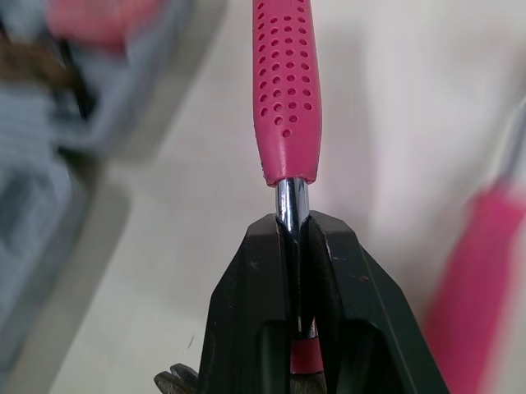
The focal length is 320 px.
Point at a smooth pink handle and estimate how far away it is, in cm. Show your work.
Position in the image: (288, 102)
Opposite edges: (253, 92), (319, 92)
Size in the image = 319 - 253 = 66 px
Physical size ~ 2.2 cm
Depth = focal length * physical size / size in the image = 320 * 2.2 / 66 = 10.7 cm
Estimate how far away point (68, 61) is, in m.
0.155
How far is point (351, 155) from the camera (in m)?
0.140
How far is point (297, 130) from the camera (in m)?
0.098
